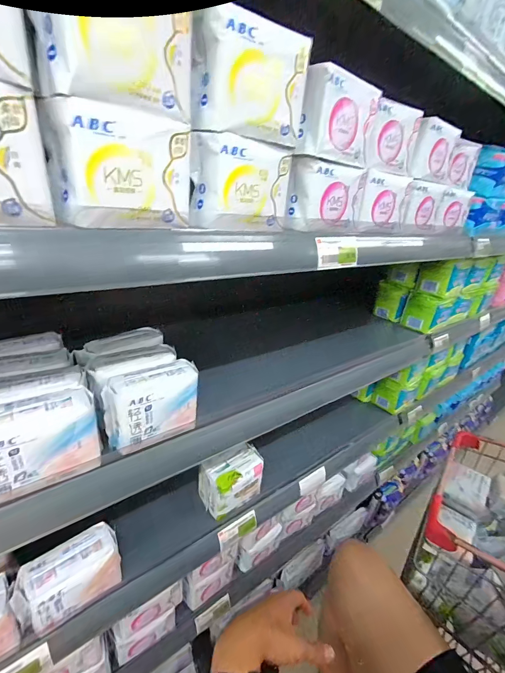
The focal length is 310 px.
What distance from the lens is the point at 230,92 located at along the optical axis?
265mm

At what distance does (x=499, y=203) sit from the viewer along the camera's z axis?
2.189 feet

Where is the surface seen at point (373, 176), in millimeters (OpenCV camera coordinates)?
(164, -217, 423)

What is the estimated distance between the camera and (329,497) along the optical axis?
837 mm

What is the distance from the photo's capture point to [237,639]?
38.4 centimetres

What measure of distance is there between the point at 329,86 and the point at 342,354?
2.257ft

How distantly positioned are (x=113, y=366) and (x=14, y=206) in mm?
200

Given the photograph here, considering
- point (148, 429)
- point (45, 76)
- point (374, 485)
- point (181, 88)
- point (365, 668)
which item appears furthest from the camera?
point (374, 485)

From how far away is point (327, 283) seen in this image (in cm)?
92.0

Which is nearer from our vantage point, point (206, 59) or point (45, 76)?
point (45, 76)

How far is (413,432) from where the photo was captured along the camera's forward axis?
3.500 feet

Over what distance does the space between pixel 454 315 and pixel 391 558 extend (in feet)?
2.860

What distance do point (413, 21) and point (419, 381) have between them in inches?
31.63

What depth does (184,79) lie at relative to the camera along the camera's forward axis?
25.2cm

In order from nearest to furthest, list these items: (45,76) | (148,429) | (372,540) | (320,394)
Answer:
(45,76) → (148,429) → (320,394) → (372,540)

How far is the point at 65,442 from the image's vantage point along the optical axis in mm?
302

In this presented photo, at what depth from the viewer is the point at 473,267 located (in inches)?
31.13

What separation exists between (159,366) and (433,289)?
27.26 inches

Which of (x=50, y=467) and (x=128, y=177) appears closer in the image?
(x=128, y=177)

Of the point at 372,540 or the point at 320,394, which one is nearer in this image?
the point at 320,394

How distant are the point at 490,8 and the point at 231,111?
1.384 ft

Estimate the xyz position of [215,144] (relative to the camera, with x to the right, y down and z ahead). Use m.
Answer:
(-0.033, -0.173, 0.282)

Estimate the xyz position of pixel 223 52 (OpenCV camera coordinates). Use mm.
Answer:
(-23, -228, 251)
